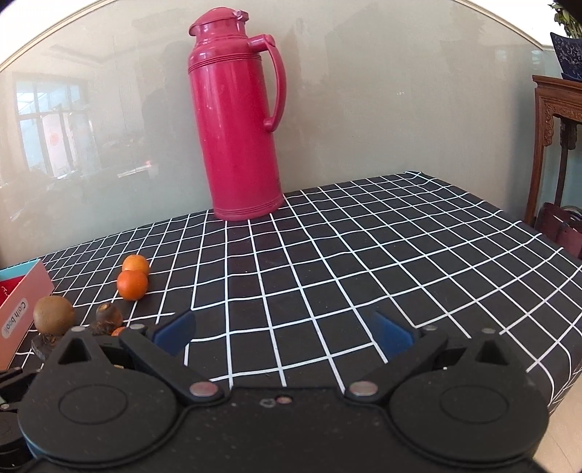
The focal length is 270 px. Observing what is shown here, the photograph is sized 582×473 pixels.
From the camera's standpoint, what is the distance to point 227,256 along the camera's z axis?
348mm

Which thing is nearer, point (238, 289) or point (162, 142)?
point (238, 289)

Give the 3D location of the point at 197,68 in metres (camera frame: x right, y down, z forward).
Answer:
(-0.138, -0.282, 0.344)

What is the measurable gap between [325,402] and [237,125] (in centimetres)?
41.0

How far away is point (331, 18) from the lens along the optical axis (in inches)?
16.20

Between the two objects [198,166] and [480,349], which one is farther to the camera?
[198,166]

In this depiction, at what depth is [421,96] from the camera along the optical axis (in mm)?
521

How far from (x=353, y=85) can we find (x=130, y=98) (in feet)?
1.514

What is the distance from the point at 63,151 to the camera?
0.416 meters

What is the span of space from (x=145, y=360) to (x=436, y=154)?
0.734 metres

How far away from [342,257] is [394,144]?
40.3cm

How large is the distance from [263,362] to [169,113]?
48.1 centimetres

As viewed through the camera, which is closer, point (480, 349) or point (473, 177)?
point (480, 349)

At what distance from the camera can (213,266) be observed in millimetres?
331

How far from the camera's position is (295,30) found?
1.365 ft

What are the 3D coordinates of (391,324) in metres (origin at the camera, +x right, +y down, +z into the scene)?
(0.044, 0.032, 0.104)

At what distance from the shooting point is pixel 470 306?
20.2cm

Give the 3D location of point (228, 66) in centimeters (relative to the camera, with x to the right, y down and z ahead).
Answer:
(-8.6, -27.5, 33.9)

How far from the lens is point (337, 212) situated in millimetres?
424

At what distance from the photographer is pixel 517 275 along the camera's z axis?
0.216m

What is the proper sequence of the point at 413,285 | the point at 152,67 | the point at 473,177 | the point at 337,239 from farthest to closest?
the point at 473,177, the point at 152,67, the point at 337,239, the point at 413,285

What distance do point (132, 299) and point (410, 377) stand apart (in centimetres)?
29.9

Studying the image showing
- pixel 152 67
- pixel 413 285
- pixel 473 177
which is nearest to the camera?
pixel 413 285
